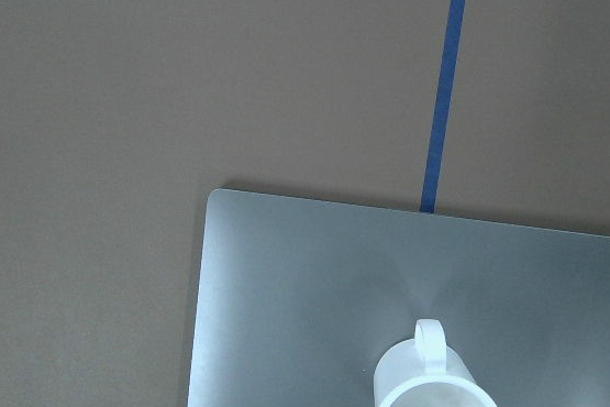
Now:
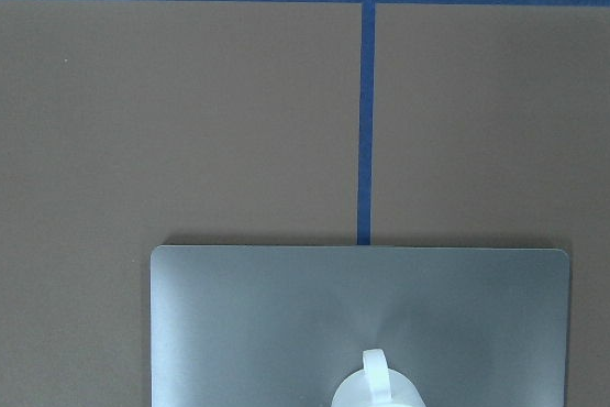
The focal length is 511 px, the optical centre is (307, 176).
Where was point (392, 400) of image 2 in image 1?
[447, 372]
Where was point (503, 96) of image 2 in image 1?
[597, 71]
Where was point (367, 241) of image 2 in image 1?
[431, 209]
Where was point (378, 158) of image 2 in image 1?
[453, 124]
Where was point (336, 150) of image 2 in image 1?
[410, 110]
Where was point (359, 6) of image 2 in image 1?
out of view
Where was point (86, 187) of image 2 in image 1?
[149, 122]
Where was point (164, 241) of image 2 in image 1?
[222, 185]
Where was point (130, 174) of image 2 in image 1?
[195, 113]
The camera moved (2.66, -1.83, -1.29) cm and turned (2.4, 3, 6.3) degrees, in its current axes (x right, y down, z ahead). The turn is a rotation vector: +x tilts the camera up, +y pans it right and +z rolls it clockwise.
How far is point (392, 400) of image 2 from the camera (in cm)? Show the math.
Match in image 1: (447, 372)
Lens distortion: small
Without the rotation = (447, 372) rotated by (-2.4, -3, -6.3) degrees = (442, 379)
Disparity in x = 442 - 392 = 50 px
Pixels from centre = 442 - 307 = 135 px
Depth = (focal length · move right - pixels from centre · move ahead) / disparity = (511 · 2.66 - 135 · (-1.29)) / 50 = (1359.26 - (-174.15)) / 50 = 1533.41 / 50 = 30.7 cm
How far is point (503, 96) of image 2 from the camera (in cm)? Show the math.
Match in image 1: (597, 71)
Lens distortion: small
Without the rotation = (597, 71) rotated by (-2.4, -3, -6.3) degrees = (549, 67)
Disparity in x = 549 - 503 = 46 px
Pixels from centre = 549 - 307 = 242 px
Depth = (focal length · move right - pixels from centre · move ahead) / disparity = (511 · 2.66 - 242 · (-1.29)) / 46 = (1359.26 - (-312.18)) / 46 = 1671.44 / 46 = 36.3 cm
